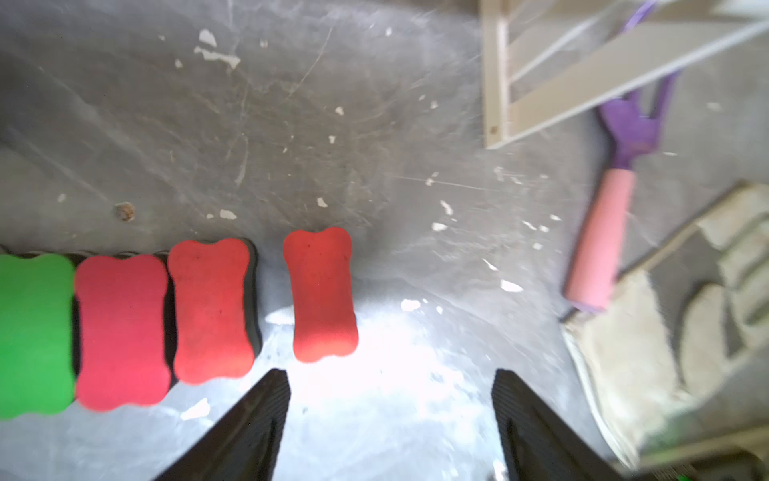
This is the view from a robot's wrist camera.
<question>Give the along-axis distance from the fingertip plane to the outermost red eraser @ (316, 254). Answer in centimetres. Tell me briefly.</question>
<answer>I'd say 6.8 centimeters.</answer>
<question>What's the planar correction from the current tool axis to the outermost red eraser @ (316, 254) (centimetres)? Tell me briefly.</question>
<answer>4.0 centimeters left and 0.9 centimeters up, then it's aligned.</answer>
<question>How much lateral travel brings the tool tip in line with the pink handle @ (599, 249) (centimetres)? Tell me briefly.</question>
<answer>Roughly 15.8 centimeters right for the pink handle @ (599, 249).</answer>
<question>How far ahead of the fingertips, in the direction they point, is the pink handle @ (599, 249) (centimetres)? Tell me briefly.</question>
<answer>Around 10.9 centimeters forward.</answer>
